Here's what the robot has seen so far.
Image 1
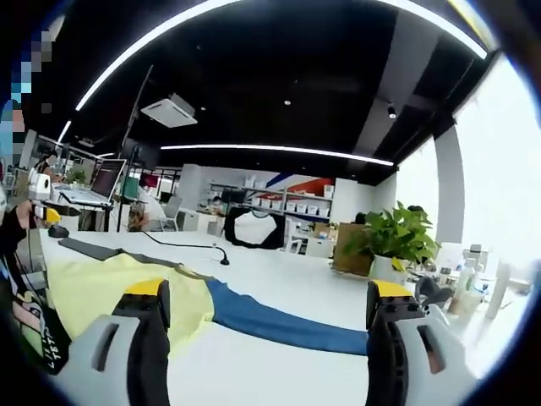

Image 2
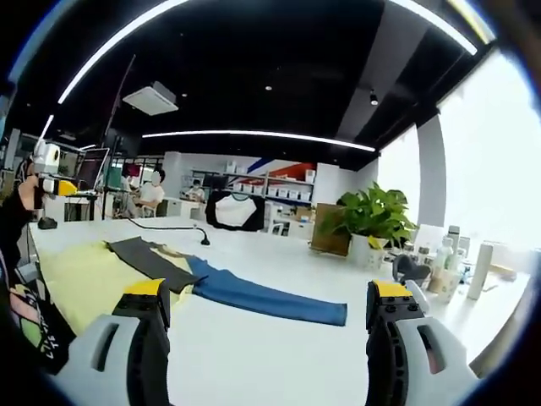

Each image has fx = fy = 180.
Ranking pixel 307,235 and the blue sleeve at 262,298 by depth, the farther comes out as pixel 307,235.
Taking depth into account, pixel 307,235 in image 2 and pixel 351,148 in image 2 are 2.99 meters apart.
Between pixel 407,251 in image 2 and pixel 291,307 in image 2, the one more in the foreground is pixel 291,307 in image 2.
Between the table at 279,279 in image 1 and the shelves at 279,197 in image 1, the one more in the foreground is the table.
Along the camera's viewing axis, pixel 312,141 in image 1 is 3.82 meters out.
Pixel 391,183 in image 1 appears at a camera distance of 3.77 meters.
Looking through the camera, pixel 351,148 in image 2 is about 4.41 meters away.
